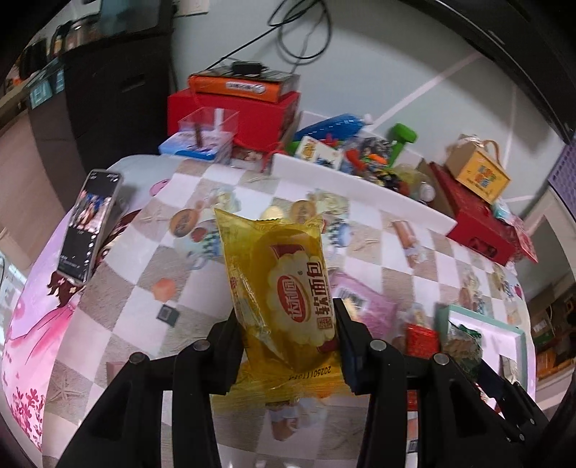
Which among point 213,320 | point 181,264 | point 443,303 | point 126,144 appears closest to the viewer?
point 213,320

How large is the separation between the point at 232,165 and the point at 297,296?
49.7cm

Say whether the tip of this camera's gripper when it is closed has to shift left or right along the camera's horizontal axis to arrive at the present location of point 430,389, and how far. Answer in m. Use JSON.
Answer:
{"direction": "right", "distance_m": 0.050}

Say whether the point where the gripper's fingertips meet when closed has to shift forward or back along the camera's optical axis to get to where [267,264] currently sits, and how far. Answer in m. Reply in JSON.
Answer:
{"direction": "back", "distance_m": 0.042}

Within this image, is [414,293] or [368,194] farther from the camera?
[368,194]

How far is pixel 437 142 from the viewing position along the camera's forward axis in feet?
1.68

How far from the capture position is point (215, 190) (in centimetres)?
32.3

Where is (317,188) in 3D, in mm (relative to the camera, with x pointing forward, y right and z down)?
(376, 53, -103)

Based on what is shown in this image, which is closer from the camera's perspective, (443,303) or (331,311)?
(331,311)

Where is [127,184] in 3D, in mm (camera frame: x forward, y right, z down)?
(308, -285, -112)

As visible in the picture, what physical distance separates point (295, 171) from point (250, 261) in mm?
326

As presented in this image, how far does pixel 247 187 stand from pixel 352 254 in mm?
188

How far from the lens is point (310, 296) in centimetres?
8.6

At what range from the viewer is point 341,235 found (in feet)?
1.05

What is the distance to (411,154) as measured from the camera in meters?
0.57

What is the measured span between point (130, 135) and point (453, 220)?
0.74m

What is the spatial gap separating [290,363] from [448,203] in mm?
537

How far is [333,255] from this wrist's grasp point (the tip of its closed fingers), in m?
0.18

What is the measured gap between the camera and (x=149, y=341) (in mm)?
187

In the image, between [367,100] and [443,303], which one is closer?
[443,303]

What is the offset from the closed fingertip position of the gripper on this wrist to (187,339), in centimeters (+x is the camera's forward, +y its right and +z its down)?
(6.9, -10.4, 6.1)

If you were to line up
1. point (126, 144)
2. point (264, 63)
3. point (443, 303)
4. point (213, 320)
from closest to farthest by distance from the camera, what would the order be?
point (213, 320), point (443, 303), point (126, 144), point (264, 63)

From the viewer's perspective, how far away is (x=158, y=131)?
0.44m

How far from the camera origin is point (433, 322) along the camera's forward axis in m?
0.27

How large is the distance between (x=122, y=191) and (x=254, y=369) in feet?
1.24

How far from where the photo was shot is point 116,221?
26.3 cm

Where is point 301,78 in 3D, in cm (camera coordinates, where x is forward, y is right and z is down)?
(48.9, 4.1, -47.5)
